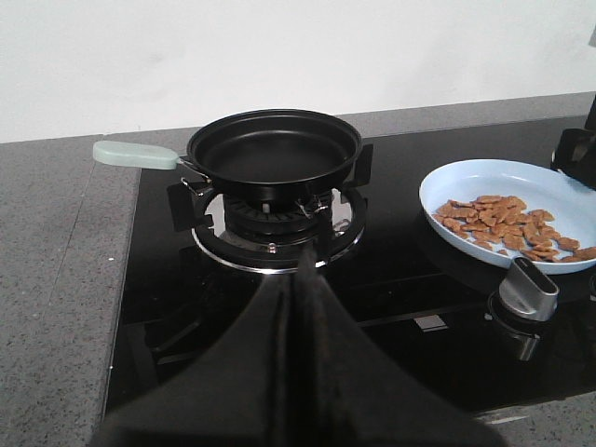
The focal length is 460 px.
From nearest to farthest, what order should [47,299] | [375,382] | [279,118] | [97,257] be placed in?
[375,382] → [47,299] → [97,257] → [279,118]

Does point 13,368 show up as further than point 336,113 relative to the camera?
No

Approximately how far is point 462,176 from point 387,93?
0.258 meters

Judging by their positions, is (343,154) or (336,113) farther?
(336,113)

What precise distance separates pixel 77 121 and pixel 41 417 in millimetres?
456

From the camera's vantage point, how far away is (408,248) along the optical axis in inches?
17.11

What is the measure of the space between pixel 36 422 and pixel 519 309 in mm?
343

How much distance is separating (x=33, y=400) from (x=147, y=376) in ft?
0.246

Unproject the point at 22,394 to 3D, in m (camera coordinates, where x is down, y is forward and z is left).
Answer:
(0.130, 0.312, 0.187)

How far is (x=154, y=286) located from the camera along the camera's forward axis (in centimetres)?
39.4

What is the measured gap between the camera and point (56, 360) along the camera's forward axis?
13.18 inches

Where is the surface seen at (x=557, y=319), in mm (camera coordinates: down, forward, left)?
(91, 359, -201)

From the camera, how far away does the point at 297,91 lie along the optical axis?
0.693 meters

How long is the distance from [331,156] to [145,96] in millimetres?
333

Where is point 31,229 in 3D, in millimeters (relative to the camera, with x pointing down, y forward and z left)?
(27, 469, 273)

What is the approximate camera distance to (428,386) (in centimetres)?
31.1

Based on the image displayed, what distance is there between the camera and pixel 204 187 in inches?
16.58

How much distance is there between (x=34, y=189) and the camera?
1.759 feet

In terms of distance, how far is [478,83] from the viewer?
753 mm

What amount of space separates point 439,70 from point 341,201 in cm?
36.4

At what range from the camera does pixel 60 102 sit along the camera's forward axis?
2.062 ft

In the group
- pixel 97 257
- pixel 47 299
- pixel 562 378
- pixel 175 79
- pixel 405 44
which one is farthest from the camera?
pixel 405 44

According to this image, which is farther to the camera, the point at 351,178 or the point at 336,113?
the point at 336,113
